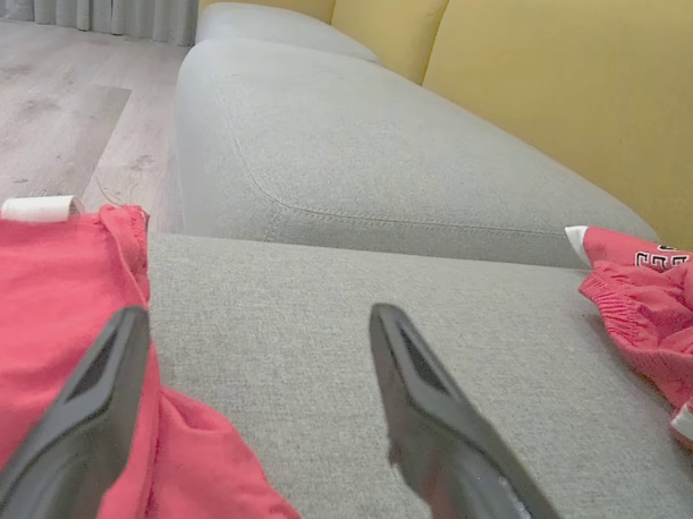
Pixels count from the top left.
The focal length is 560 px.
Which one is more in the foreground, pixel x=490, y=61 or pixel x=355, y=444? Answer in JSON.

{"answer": "pixel x=355, y=444"}

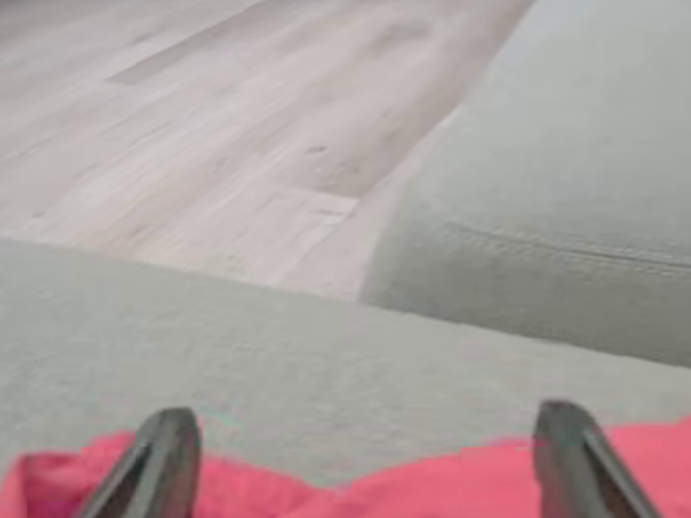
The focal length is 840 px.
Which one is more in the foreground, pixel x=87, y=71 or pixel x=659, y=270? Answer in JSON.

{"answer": "pixel x=659, y=270"}

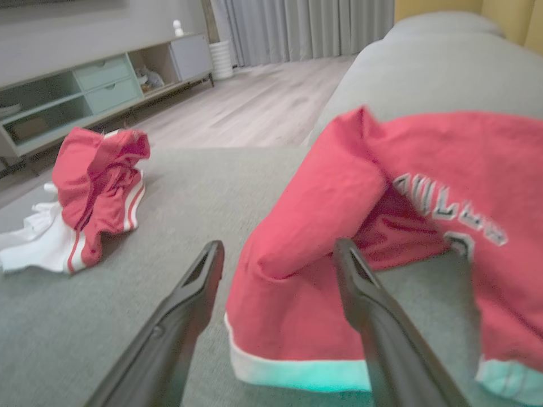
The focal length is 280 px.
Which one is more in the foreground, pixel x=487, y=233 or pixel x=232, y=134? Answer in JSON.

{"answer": "pixel x=487, y=233"}

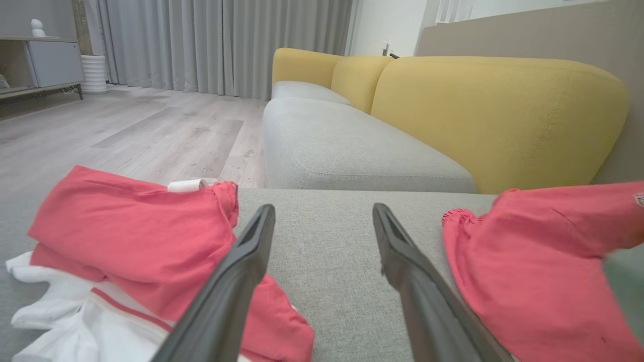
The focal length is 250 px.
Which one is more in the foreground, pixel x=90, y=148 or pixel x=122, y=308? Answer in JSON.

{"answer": "pixel x=122, y=308"}

